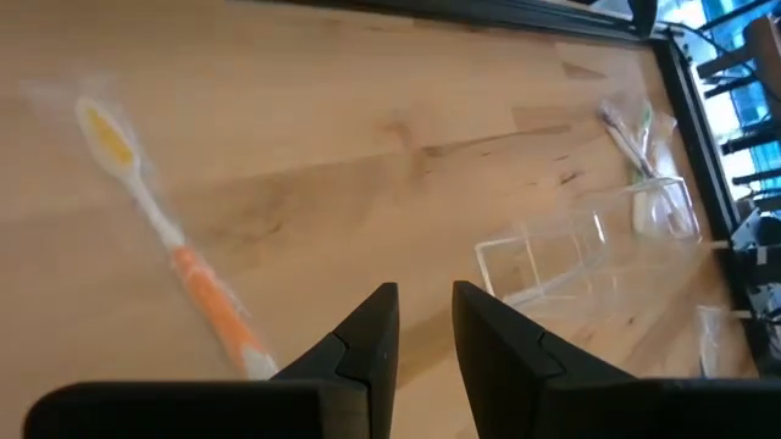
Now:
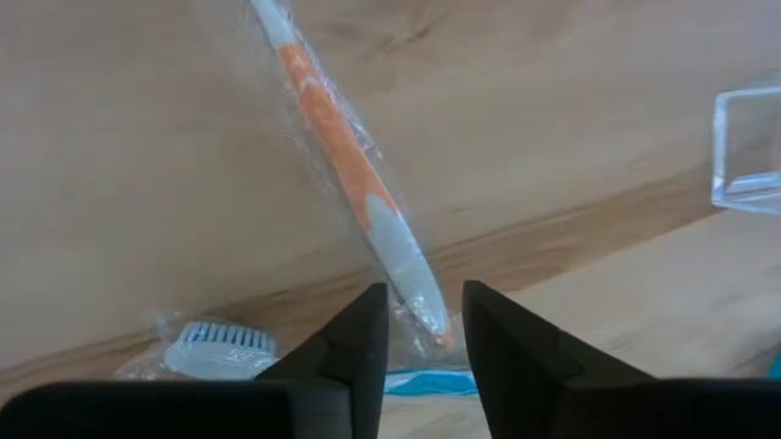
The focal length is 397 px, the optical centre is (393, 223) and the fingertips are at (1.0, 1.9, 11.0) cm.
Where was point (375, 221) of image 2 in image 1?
[249, 365]
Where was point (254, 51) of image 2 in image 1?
[153, 254]
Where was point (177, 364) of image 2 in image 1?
out of view
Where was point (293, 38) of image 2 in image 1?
[182, 242]
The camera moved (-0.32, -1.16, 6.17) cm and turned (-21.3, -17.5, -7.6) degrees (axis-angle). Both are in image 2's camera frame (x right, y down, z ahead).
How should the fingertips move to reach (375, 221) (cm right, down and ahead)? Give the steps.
Match in image 1: (249, 365)
Lens distortion: small, but there's too little parallax to triangulate reliably
Estimated depth: about 13.6 cm
Right of the camera = (x - centre x) * depth / focal length = (375 - 393) * 13.6 / 397 = -0.6 cm
Down from the camera = (y - centre y) * depth / focal length = (221 - 223) * 13.6 / 397 = -0.1 cm
From the fingertips = (right, down, depth) - fingertips = (-0.6, -0.1, 13.6) - (1.0, 1.9, 11.0) = (-1.6, -2.0, 2.6) cm
Between the fingers? no
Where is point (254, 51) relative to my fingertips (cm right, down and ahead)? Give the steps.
Match in image 1: (153, 254)
Lens distortion: small
With the camera's turn undone = (153, 254) rotated by (21.3, 17.5, 7.6) degrees = (297, 85)
Shift in x = 297 - 254 = 43 px
Pixels from centre = 297 - 393 = -96 px
Depth = (focal length * move right - pixels from centre * move ahead) / shift = (397 * (-0.32) - (-96) * 6.17) / 43 = (-127.04 - (-592.32)) / 43 = 465.28 / 43 = 10.8 cm
Right of the camera = (x - centre x) * depth / focal length = (254 - 393) * 10.8 / 397 = -3.8 cm
Down from the camera = (y - centre y) * depth / focal length = (51 - 223) * 10.8 / 397 = -4.7 cm
From the fingertips = (right, down, depth) - fingertips = (-3.8, -4.7, 10.8) - (1.0, 1.9, 11.0) = (-4.8, -6.6, -0.2) cm
Between the fingers? no
